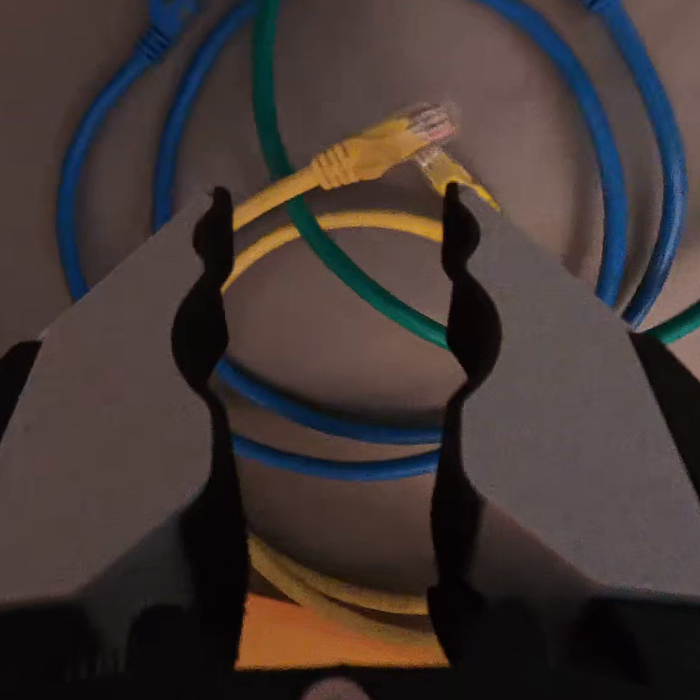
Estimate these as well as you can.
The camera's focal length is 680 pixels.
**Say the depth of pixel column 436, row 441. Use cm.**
approximately 23.2 cm

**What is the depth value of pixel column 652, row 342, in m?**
approximately 0.095 m

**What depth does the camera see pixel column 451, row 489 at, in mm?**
approximately 78 mm

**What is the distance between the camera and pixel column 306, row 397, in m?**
approximately 0.240 m

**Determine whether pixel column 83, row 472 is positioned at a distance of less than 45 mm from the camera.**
no

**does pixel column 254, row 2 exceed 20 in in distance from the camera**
no

